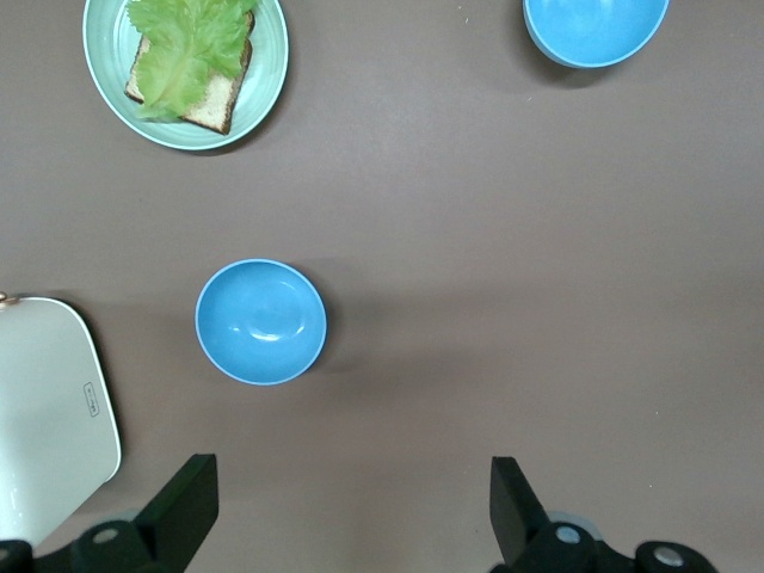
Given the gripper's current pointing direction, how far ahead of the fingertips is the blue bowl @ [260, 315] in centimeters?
34.6 centimetres
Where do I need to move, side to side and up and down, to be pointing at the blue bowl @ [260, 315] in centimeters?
12.8 centimetres to the left, 0.5 centimetres up
